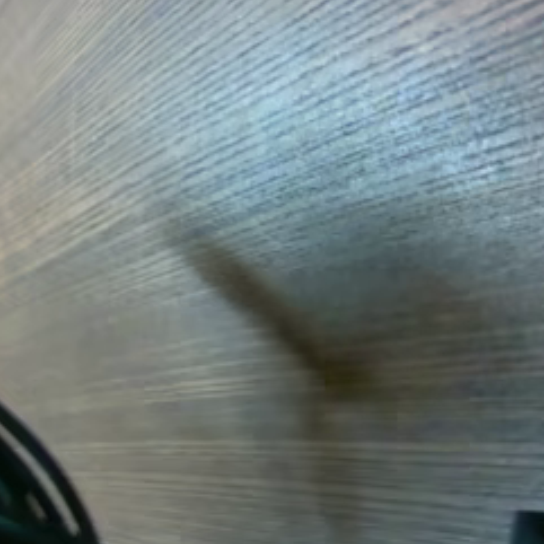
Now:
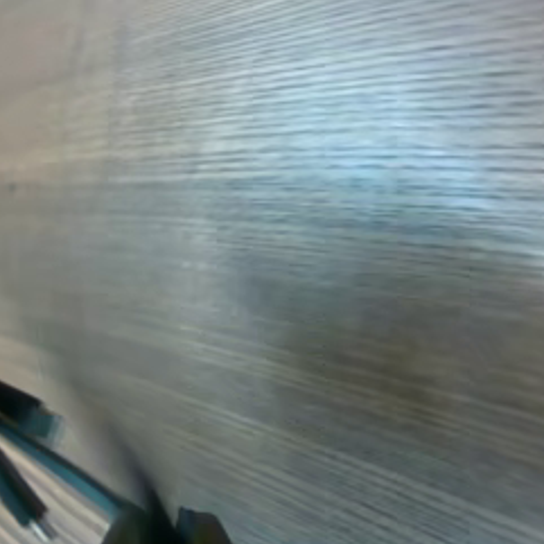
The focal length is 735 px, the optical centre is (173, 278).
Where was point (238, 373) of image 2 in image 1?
[173, 403]
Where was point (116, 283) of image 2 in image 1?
[57, 363]
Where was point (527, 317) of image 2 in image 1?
[353, 255]
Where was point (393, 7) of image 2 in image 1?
[152, 30]
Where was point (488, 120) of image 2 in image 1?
[256, 95]
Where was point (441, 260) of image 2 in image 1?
[273, 233]
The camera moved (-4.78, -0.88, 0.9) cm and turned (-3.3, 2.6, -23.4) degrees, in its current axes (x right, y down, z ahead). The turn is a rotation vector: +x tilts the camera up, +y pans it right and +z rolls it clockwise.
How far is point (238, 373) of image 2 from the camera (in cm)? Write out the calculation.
In image 1: (173, 403)
Lens distortion: small
Without the rotation = (173, 403) rotated by (3.3, -2.6, 23.4) degrees = (100, 344)
Shift in x = 100 - 238 = -138 px
Pixels from centre = 100 - 173 = -73 px
Depth = (focal length * move right - pixels from centre * move ahead) / shift = (735 * (-4.78) - (-73) * 0.9) / (-138) = (-3513.3 - (-65.7)) / (-138) = -3447.6 / (-138) = 25.0 cm
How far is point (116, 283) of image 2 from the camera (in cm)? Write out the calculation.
In image 1: (57, 363)
Lens distortion: small
Without the rotation = (57, 363) rotated by (3.3, -2.6, 23.4) degrees = (8, 262)
Shift in x = 8 - 116 = -108 px
Pixels from centre = 8 - 173 = -165 px
Depth = (focal length * move right - pixels from centre * move ahead) / shift = (735 * (-4.78) - (-165) * 0.9) / (-108) = (-3513.3 - (-148.5)) / (-108) = -3364.8 / (-108) = 31.2 cm
